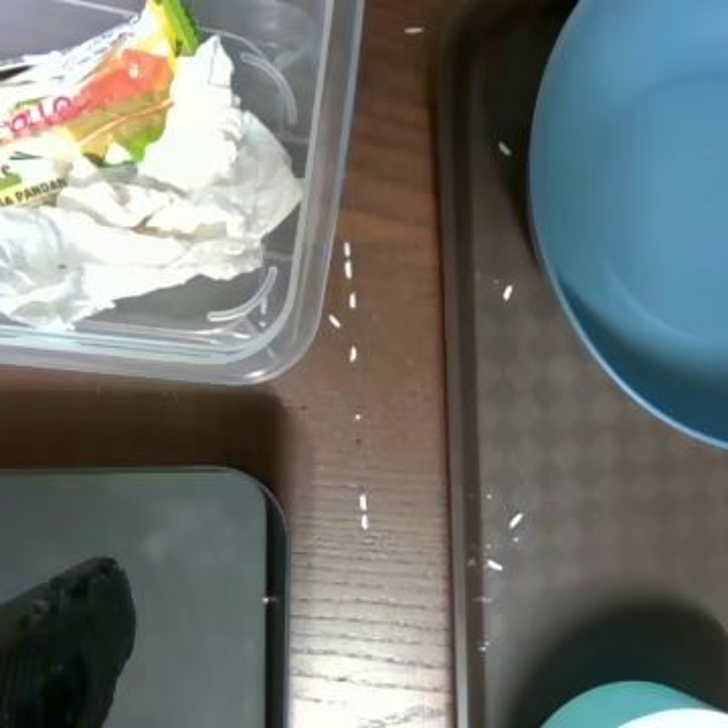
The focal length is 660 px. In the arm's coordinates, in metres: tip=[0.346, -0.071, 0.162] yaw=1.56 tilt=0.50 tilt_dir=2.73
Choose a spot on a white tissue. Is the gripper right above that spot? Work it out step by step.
White tissue: pixel (156, 223)
Spot straight below the gripper: (349, 451)
Offset right in the image: about -0.065 m
Offset up in the image: about 0.078 m
Image right, in the arm's axes = (cos(yaw), sin(yaw)) = (cos(1.56), sin(1.56)) = (0.011, 1.000)
Image up, in the arm's axes = (-sin(yaw), cos(yaw)) = (-1.000, 0.011)
Move = offset right * image right + offset up * image up = -0.065 * (0.011, 1.000) + 0.078 * (-1.000, 0.011) = (-0.079, -0.064) m
New position = tip + move = (0.346, -0.071) + (-0.079, -0.064) = (0.267, -0.135) m
Length of the move = sqrt((-0.079)^2 + (-0.064)^2) = 0.102 m
Lined up (within 0.02 m)? 0.102 >= 0.02, so no
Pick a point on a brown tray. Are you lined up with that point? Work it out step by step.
Brown tray: pixel (646, 534)
Spot straight below the gripper: (349, 451)
Offset right in the image: about 0.127 m
Offset up in the image: about -0.038 m
Image right, in the arm's axes = (cos(yaw), sin(yaw)) = (cos(1.56), sin(1.56)) = (0.011, 1.000)
Image up, in the arm's axes = (-sin(yaw), cos(yaw)) = (-1.000, 0.011)
Move = offset right * image right + offset up * image up = 0.127 * (0.011, 1.000) + (-0.038) * (-1.000, 0.011) = (0.039, 0.127) m
New position = tip + move = (0.346, -0.071) + (0.039, 0.127) = (0.385, 0.056) m
Length of the move = sqrt(0.039^2 + 0.127^2) = 0.133 m
Lined up (within 0.02 m)? 0.133 >= 0.02, so no
